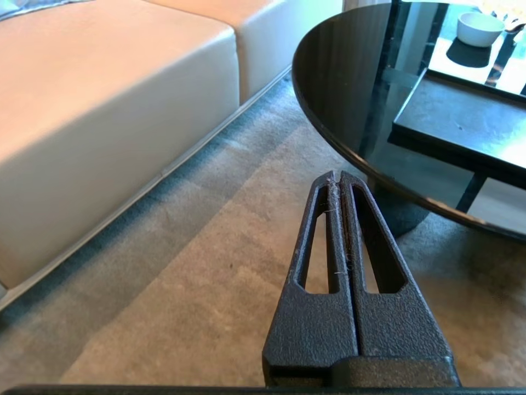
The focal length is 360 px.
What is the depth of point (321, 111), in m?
0.669
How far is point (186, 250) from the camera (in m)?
0.978
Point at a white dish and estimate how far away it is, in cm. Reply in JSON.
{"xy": [480, 28], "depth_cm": 97.4}
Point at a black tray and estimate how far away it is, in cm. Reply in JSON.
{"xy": [524, 141], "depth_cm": 63.5}
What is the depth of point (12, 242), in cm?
65.7
